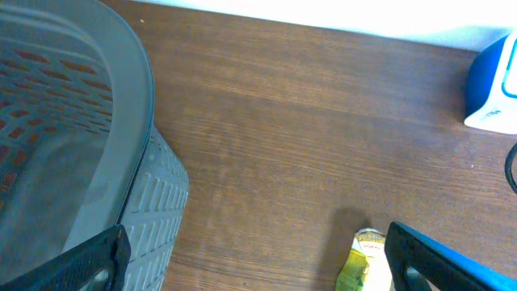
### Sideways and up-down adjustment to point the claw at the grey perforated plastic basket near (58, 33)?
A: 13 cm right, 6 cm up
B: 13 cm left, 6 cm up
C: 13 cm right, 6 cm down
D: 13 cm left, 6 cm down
B

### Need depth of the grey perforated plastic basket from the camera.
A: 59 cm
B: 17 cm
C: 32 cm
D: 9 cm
B

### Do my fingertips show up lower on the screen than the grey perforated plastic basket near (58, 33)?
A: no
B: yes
B

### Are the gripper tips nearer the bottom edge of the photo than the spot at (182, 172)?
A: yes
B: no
A

